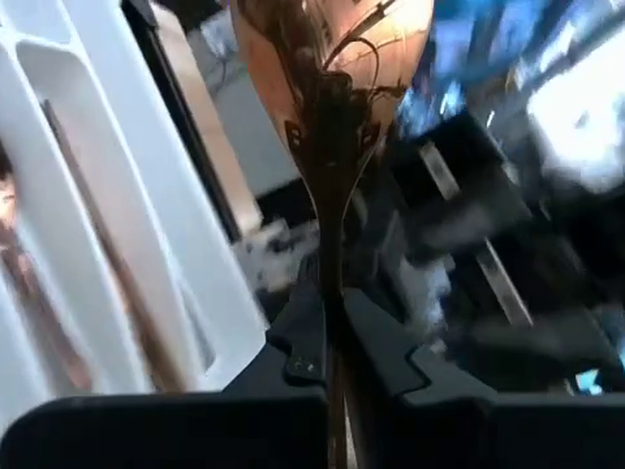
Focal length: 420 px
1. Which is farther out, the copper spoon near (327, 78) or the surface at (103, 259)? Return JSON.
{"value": "surface at (103, 259)"}
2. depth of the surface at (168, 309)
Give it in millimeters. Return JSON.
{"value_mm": 302}
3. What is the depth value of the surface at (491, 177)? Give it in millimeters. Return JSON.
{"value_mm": 222}
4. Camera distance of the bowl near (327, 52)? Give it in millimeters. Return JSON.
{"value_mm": 91}
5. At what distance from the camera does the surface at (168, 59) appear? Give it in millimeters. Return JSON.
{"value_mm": 452}
